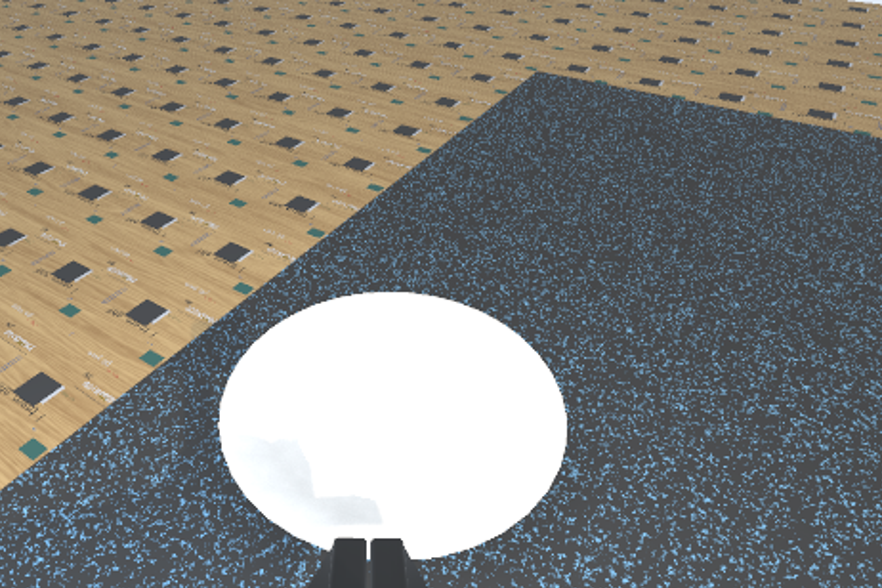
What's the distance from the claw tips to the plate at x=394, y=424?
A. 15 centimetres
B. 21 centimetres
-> B
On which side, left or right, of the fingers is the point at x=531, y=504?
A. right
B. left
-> A
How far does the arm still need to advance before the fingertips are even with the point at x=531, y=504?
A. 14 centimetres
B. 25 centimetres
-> A
